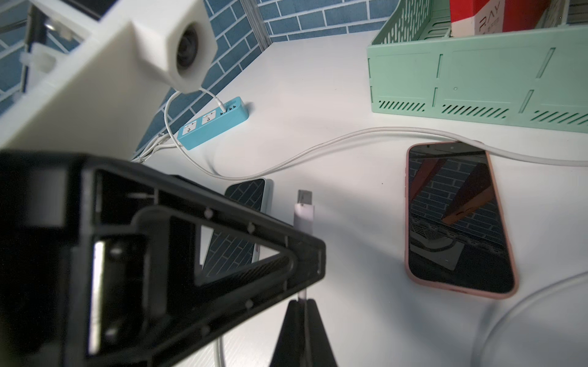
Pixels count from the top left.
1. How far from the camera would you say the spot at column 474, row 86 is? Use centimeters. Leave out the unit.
22.2
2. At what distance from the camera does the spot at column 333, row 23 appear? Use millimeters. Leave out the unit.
539
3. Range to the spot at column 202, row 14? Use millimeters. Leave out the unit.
75
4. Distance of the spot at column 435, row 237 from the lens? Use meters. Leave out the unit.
0.189
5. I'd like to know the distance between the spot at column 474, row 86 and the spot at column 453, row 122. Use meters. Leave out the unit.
0.046
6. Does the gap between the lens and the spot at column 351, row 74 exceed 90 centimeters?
no
